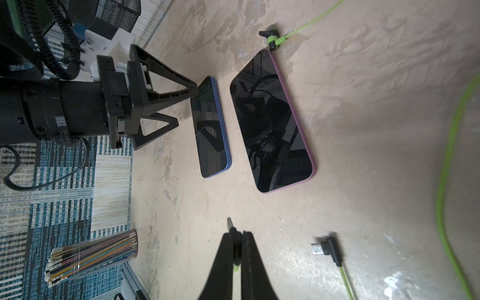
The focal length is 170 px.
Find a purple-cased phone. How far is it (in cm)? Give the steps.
Position in the image: (279, 153)
Edge pixels: (249, 62), (289, 185)
Size in the image = √((289 − 249)² + (185 − 62)²) = 129 px
Real size ≈ 14.9 cm
Depth = focal length × real size / size in the image = 170 × 14.9 / 129 = 19.6 cm
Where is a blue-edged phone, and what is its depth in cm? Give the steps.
Position in the image: (209, 124)
Edge pixels: (202, 82), (217, 173)
Size in the image = √((217 − 202)² + (173 − 82)²) = 92 px
Real size ≈ 14.9 cm
Depth = focal length × real size / size in the image = 170 × 14.9 / 92 = 27.5 cm
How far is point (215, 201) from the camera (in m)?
0.266
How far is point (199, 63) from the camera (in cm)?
32.1
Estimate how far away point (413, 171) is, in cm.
11.5
